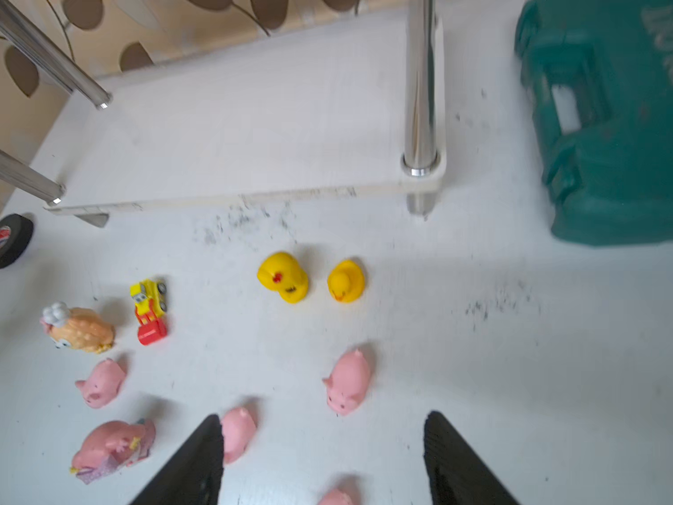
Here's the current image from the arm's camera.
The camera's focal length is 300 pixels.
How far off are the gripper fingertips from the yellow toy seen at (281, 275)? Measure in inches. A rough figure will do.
8
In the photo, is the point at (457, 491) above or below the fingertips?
below
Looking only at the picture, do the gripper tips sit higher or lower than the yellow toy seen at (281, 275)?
lower
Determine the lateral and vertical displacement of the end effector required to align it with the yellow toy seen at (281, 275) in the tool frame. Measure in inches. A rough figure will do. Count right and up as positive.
[-1, -2]
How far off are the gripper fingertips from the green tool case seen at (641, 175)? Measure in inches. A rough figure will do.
11
